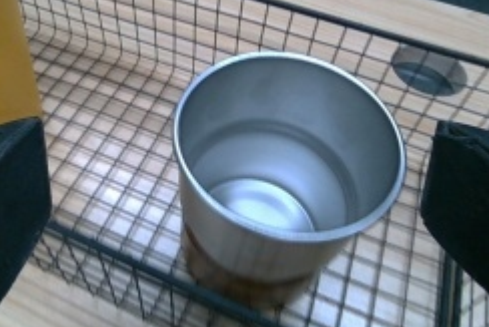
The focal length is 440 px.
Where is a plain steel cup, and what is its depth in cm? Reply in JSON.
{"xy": [289, 171], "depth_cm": 21.4}
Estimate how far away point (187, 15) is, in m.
0.323
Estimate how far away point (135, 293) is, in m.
0.197
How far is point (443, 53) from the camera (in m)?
0.199
